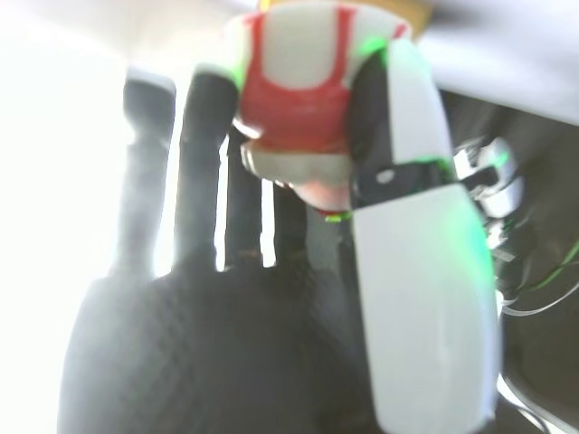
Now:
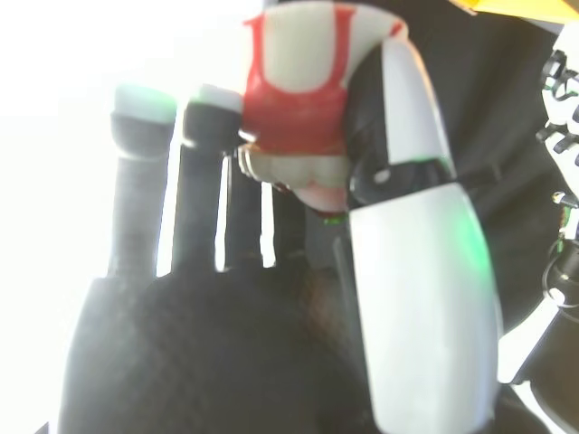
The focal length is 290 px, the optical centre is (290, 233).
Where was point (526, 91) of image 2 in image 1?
[463, 134]
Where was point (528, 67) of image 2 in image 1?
[460, 116]
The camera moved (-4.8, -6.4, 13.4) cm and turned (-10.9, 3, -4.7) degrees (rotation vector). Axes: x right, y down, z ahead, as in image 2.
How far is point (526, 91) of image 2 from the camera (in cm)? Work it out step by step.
Same point in image 1: (463, 134)
Lens distortion: too large to triangulate
Estimated depth ≈ 55.2 cm
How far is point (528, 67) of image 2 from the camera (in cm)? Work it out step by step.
Same point in image 1: (460, 116)
Lens distortion: too large to triangulate
Estimated depth ≈ 53.5 cm
